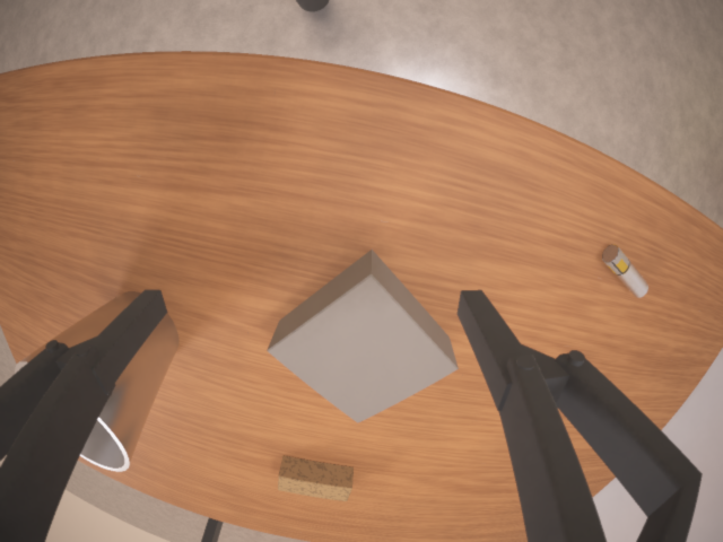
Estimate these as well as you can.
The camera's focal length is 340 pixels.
Operator check: the battery left or right of TCP?
right
What lateral offset separates the box @ (364, 341) from the gripper's fingertips?
right by 2.1 centimeters
Are my fingertips within 60 centimeters of the box @ (315, 479)? Yes or no?
yes
What left-right shift would put the TCP in line with point (225, 104)?
left by 5.3 centimeters
Work out whether, in its camera frame, the gripper shifts up or down to point straight at the box @ (364, 341).
down
